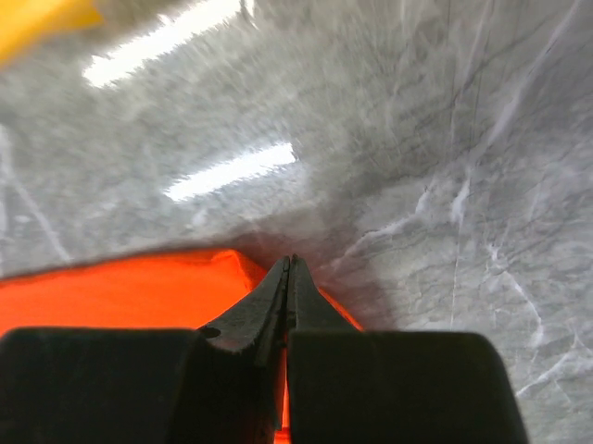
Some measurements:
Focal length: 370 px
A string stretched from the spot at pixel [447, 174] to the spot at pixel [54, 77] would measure 0.168 m.
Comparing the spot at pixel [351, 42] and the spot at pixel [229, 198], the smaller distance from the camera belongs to the spot at pixel [351, 42].
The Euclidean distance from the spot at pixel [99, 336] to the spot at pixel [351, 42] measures 0.123 m.
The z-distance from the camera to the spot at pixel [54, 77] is 0.149 m.
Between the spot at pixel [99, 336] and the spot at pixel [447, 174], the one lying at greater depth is the spot at pixel [447, 174].
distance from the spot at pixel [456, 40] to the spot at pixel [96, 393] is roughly 0.137 m
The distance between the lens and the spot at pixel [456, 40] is 0.122 m.
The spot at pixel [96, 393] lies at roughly 0.031 m from the camera.
